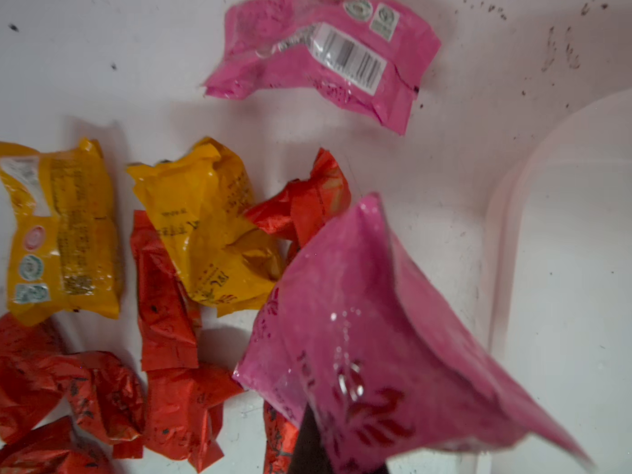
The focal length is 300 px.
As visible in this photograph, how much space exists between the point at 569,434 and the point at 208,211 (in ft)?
0.786

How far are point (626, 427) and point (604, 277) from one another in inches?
3.31

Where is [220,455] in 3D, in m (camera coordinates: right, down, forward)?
(-0.056, 0.121, 0.192)

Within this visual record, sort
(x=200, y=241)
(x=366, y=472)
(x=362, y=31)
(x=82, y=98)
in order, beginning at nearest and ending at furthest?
1. (x=366, y=472)
2. (x=362, y=31)
3. (x=200, y=241)
4. (x=82, y=98)

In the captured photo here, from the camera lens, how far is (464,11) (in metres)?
0.162

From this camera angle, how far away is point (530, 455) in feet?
0.586

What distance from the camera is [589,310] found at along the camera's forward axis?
161mm

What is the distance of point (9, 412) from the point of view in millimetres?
226

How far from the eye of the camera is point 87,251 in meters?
0.207

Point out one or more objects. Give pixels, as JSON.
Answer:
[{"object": "pink tea bag", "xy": [370, 332]}]

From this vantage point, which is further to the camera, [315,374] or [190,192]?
[190,192]

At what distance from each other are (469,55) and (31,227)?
0.928ft

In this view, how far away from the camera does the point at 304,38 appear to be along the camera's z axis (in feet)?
0.456

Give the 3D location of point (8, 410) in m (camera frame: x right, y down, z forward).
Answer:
(-0.203, 0.107, 0.227)

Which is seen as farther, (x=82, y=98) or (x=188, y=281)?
(x=82, y=98)

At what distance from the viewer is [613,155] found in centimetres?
15.1

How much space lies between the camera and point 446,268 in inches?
7.06

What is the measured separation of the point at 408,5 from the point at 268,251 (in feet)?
0.522
